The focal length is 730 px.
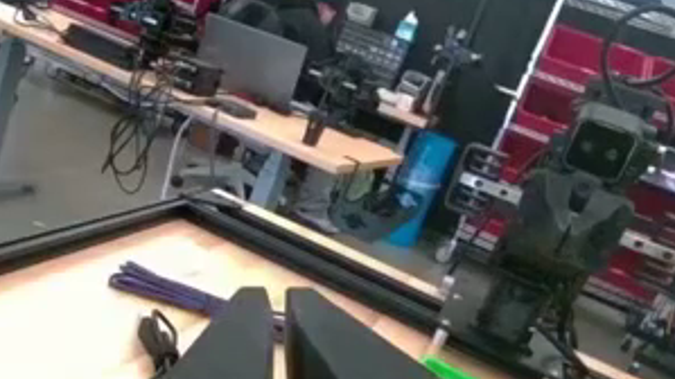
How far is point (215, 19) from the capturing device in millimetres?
2499

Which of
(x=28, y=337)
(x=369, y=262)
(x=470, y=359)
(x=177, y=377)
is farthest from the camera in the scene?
(x=369, y=262)

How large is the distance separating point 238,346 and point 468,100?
482.2 cm

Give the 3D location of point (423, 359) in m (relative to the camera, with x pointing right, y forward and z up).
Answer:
(0.075, 0.687, -0.156)

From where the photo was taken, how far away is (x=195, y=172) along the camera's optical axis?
3382 mm

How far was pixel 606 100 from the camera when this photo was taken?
0.654 metres

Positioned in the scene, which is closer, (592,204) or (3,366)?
(3,366)

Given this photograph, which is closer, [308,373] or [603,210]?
[308,373]

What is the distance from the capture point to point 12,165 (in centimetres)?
331.3

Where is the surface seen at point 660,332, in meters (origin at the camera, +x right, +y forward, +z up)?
(1.711, 4.261, -0.777)

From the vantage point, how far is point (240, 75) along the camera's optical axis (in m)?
2.486

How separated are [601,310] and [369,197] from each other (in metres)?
2.394

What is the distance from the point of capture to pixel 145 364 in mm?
488

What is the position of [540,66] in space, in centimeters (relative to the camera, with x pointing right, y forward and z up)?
(117.9, 461.6, 73.2)

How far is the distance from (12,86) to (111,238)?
8.059 ft

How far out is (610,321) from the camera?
4491mm

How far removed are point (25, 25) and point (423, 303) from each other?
1.963 m

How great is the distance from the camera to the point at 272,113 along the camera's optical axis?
93.64 inches

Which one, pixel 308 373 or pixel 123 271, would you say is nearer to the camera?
pixel 308 373

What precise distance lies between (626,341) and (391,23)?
2.349m

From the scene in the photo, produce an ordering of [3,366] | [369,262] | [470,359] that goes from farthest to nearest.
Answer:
[369,262] → [470,359] → [3,366]

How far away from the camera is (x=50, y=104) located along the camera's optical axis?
4565mm

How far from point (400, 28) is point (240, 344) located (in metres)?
4.827
